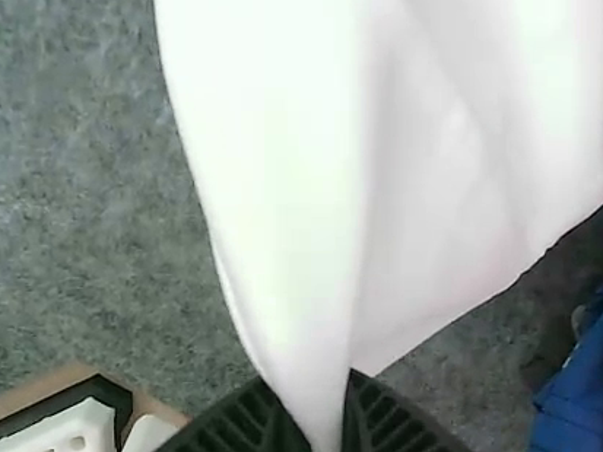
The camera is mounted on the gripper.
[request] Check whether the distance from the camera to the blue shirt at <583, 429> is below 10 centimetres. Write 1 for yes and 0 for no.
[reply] 0
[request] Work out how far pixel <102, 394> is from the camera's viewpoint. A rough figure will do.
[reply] About 22 centimetres from the camera.
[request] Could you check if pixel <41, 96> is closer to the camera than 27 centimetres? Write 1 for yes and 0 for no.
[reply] 1
